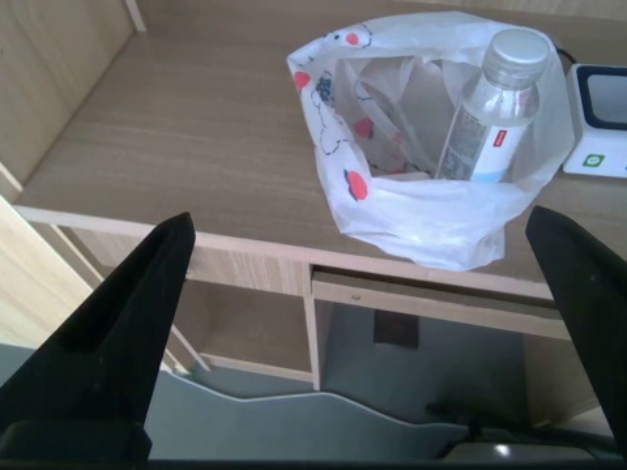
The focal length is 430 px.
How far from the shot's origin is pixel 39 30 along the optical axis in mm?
475

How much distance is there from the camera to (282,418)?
1.006m

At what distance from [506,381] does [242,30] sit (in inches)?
38.34

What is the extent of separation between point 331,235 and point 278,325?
0.625 meters

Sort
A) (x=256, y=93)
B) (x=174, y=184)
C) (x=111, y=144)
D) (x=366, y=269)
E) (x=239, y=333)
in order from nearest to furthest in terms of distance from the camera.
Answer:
(x=366, y=269) < (x=174, y=184) < (x=111, y=144) < (x=256, y=93) < (x=239, y=333)

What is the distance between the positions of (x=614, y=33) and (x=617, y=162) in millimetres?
316

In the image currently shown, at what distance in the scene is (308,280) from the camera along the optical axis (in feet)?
1.712

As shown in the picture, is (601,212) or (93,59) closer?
(601,212)

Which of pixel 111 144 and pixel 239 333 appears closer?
pixel 111 144

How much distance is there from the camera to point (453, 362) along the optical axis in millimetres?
1077

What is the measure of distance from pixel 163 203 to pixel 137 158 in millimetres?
79

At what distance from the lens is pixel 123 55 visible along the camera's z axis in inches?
23.94

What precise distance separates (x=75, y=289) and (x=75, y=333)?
2.196 feet

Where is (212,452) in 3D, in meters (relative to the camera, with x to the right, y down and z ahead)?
(-0.230, 0.498, 0.972)

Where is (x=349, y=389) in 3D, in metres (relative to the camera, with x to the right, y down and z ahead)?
(0.089, 0.380, 1.042)

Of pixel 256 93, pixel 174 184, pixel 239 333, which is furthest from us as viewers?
pixel 239 333

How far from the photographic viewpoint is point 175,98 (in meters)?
0.556

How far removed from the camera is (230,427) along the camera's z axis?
99.7 cm

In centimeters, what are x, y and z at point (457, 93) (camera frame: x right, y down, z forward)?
(18.0, -17.5, 53.3)

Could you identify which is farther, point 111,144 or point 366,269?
point 111,144

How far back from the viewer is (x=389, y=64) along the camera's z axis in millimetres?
550

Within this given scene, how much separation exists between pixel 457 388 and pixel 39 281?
36.05 inches

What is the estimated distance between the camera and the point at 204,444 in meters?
0.977
